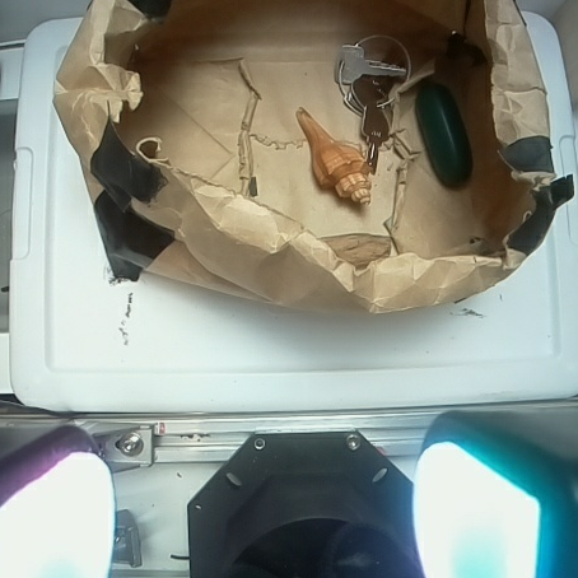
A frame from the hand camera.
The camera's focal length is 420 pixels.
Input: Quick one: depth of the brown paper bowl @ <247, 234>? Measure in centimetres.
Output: 17.5 cm
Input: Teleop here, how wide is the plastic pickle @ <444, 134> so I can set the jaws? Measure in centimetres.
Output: 2.9 cm
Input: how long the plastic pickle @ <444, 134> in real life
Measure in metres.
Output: 0.079 m
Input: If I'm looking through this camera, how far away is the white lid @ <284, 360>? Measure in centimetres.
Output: 28.7 cm
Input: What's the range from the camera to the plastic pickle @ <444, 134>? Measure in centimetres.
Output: 27.7 cm
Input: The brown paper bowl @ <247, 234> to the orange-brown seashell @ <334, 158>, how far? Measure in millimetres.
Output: 131 mm
